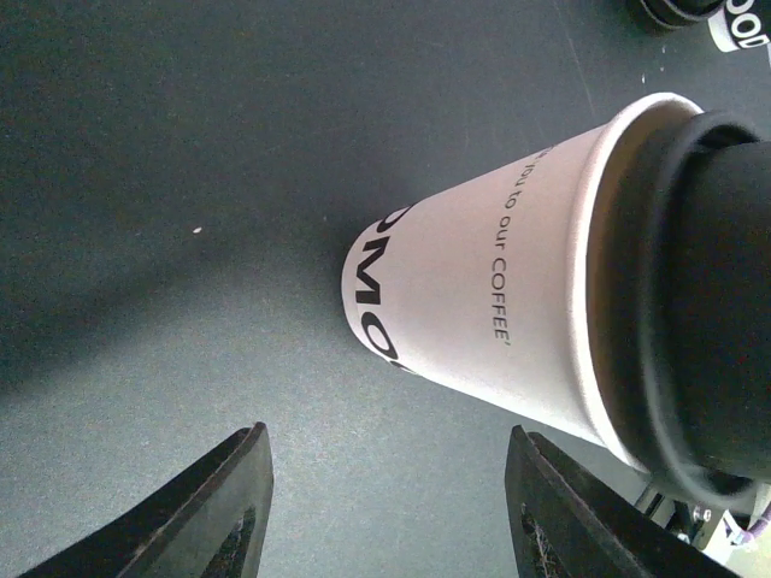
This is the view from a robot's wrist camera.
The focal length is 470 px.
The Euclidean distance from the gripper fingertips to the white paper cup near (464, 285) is 4.4cm.
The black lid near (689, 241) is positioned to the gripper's right.
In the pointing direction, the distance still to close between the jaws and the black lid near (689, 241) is 0.9cm.
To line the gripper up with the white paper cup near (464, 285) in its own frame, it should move 1.8cm right and 2.2cm up.
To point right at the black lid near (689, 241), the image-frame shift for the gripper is up.
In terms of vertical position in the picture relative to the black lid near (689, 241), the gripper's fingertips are further down.
